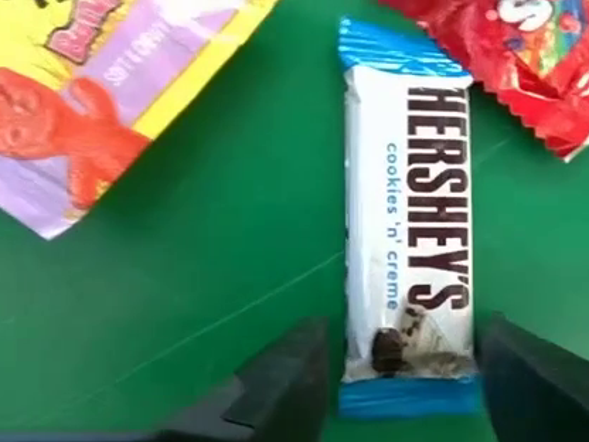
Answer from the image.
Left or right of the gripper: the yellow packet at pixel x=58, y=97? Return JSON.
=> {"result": "left"}
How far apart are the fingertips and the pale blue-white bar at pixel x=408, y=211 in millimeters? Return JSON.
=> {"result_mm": 30}
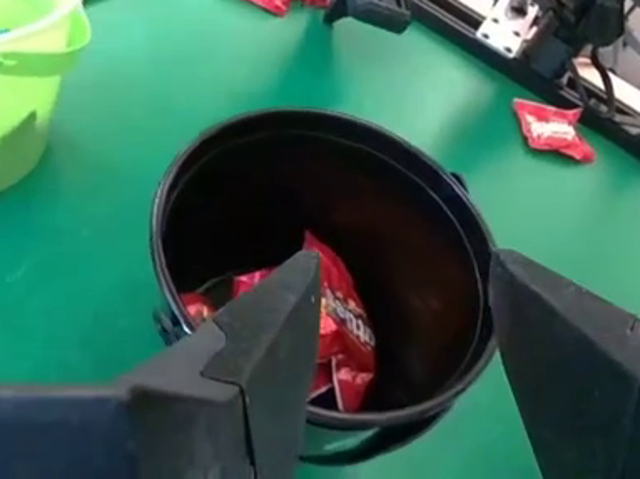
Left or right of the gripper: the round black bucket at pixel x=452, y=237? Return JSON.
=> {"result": "right"}
